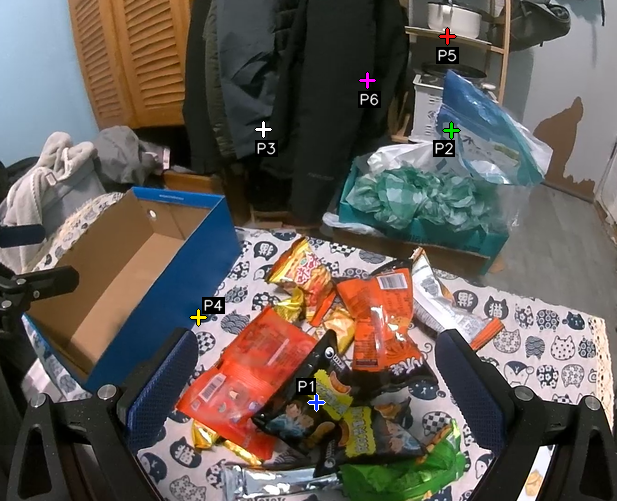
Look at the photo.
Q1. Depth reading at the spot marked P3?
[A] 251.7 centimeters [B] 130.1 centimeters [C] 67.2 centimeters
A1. [C]

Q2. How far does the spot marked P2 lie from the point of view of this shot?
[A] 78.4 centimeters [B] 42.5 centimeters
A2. [B]

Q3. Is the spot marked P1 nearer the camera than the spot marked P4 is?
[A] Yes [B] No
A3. [A]

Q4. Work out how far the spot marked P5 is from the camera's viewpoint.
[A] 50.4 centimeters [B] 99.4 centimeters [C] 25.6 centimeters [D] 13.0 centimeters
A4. [A]

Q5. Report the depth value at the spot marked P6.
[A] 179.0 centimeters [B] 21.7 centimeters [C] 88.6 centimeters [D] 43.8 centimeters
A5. [D]

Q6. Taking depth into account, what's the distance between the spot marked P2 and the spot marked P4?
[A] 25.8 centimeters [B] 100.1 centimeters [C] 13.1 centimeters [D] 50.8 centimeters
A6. [D]

